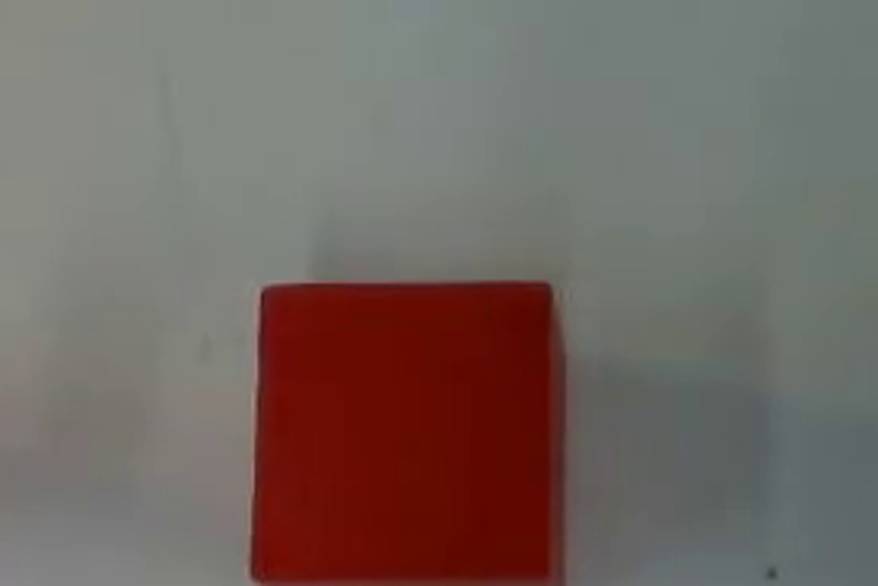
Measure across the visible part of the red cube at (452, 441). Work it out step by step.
Physical size ~ 4.9 cm
Opposite edges: (256, 441), (564, 441)
Apparent size = 564 - 256 = 308 px
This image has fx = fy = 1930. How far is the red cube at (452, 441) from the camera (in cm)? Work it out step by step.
Depth = focal length * physical size / apparent size = 1930 * 4.9 / 308 = 30.7 cm
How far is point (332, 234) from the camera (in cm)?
36.5
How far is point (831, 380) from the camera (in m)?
0.35
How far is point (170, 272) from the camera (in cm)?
36.5
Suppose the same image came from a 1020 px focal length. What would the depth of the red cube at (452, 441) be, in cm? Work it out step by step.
Depth = focal length * physical size / apparent size = 1020 * 4.9 / 308 = 16.2 cm
